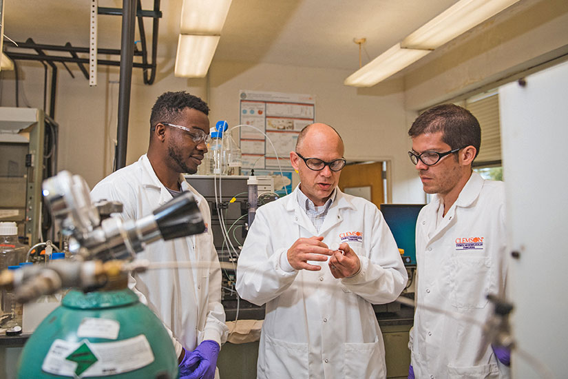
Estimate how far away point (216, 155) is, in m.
2.47
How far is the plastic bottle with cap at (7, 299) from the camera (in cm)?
178.7
